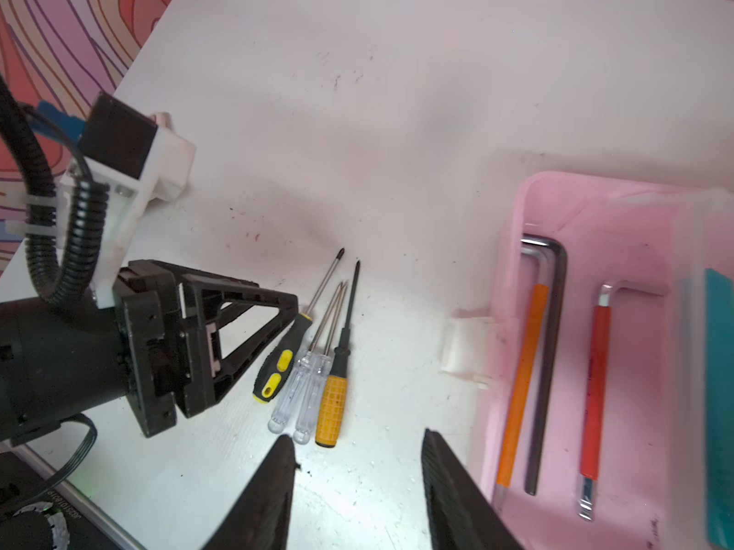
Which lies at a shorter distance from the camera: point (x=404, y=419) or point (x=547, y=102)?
point (x=404, y=419)
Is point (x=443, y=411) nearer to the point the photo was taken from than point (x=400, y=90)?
Yes.
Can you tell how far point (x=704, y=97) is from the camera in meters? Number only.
0.314
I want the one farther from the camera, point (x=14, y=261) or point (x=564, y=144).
point (x=14, y=261)
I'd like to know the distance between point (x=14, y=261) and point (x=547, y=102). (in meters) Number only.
0.668
